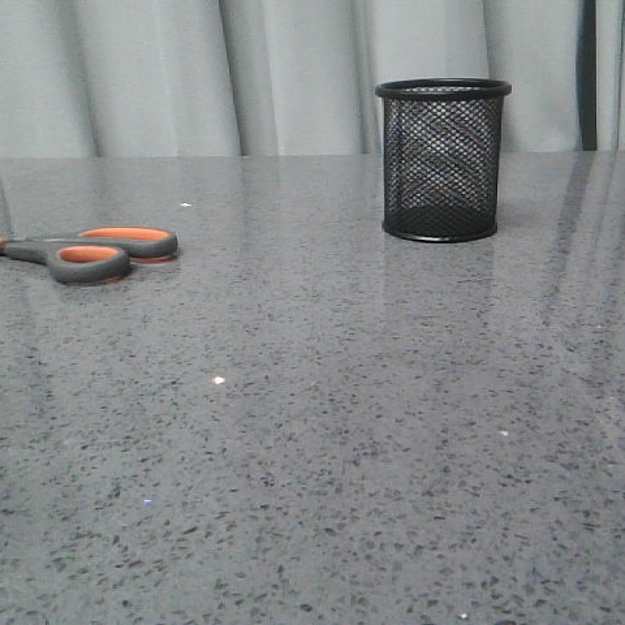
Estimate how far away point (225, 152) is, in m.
0.70
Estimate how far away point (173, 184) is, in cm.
75.4
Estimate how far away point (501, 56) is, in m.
0.72
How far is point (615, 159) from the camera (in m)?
0.72
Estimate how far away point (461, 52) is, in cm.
65.9
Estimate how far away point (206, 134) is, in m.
0.69
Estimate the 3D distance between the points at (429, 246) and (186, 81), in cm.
39.3
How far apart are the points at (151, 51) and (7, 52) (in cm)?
14.2
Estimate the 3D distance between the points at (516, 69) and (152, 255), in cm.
50.2
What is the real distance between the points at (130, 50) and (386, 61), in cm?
28.2
